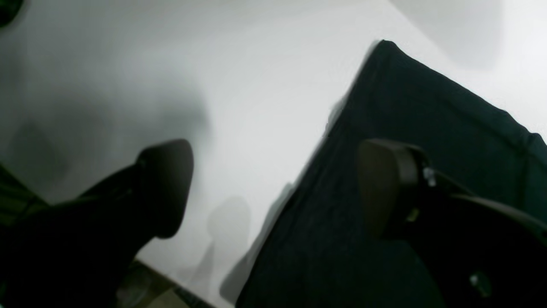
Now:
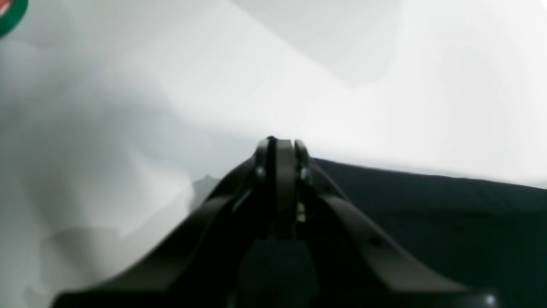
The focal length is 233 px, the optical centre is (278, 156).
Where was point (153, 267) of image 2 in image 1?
on the gripper
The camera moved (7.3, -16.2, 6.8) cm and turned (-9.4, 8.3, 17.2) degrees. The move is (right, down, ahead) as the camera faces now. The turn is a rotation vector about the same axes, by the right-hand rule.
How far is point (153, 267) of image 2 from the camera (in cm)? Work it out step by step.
In image 1: it moves with the camera, so can't triangulate
Depth ≈ 5.4 cm
